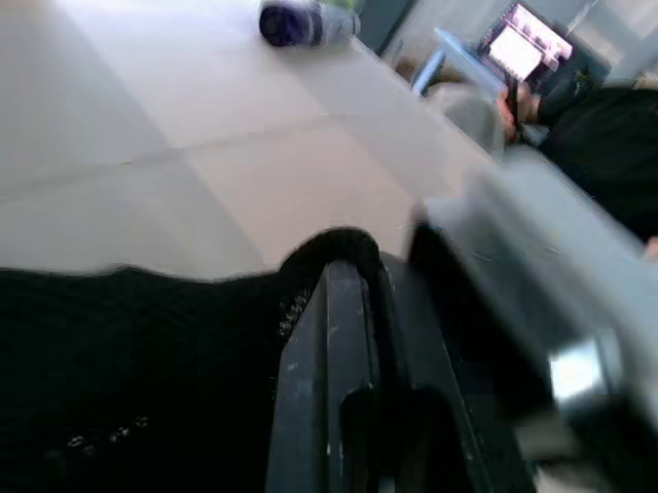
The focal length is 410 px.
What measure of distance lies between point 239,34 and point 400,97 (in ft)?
0.793

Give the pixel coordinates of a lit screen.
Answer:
(526, 43)

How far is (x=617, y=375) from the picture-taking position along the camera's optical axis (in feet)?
0.208

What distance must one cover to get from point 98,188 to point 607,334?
23.6 cm

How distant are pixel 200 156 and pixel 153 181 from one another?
0.046 meters

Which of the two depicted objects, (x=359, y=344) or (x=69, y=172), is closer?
(x=359, y=344)

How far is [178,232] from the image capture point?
0.230m

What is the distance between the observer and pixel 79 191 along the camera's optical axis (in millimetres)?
213

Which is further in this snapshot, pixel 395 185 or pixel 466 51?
pixel 466 51

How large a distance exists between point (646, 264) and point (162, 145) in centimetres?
26.8

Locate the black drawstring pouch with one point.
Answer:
[124,371]

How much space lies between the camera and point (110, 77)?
0.284m

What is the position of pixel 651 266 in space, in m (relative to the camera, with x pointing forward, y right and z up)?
(0.072, 0.058, -0.003)

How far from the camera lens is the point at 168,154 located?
26.6 centimetres

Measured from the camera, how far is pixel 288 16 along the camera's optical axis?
0.432 meters

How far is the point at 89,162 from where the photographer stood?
0.748ft

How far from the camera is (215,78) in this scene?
1.164 ft

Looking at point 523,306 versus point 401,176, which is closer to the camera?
point 523,306

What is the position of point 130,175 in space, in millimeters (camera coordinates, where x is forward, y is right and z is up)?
(238, -117, 43)
